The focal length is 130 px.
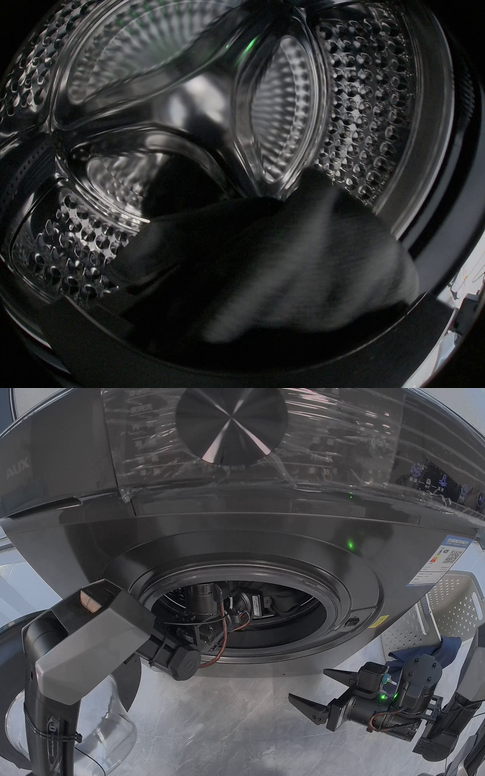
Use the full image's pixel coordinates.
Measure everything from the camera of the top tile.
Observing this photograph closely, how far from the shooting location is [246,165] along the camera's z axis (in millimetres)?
212

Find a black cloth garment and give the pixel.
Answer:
(283, 273)

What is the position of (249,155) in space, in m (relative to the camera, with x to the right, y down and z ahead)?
(0.011, -0.061, 0.205)

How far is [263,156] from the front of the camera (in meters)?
0.23

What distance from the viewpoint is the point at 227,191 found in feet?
0.73

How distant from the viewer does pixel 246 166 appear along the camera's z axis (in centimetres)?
21.3

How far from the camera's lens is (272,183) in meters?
0.27

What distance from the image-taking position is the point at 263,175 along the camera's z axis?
0.25m

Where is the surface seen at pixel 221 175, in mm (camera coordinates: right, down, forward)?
(-34, -27, 205)

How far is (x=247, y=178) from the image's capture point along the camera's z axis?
22.8 centimetres

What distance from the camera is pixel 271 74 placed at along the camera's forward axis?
0.476 ft
